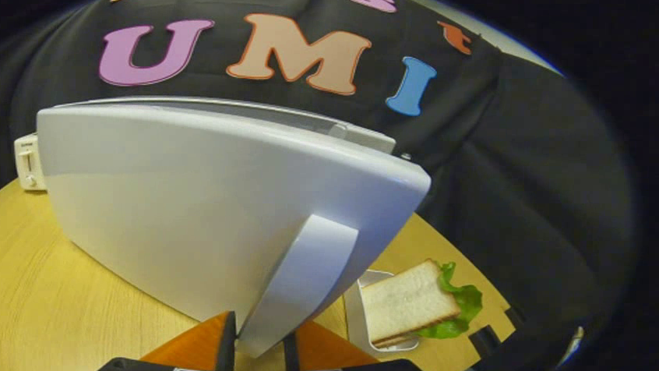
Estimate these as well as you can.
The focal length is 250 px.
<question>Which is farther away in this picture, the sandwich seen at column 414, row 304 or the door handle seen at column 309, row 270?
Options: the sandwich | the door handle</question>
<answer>the sandwich</answer>
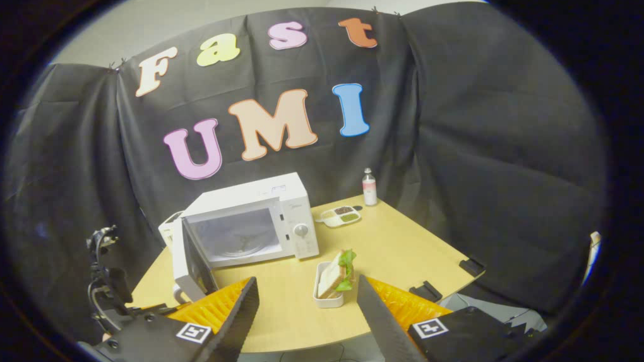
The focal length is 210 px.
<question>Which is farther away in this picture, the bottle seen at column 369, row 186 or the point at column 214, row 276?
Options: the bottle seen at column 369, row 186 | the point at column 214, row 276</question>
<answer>the bottle seen at column 369, row 186</answer>
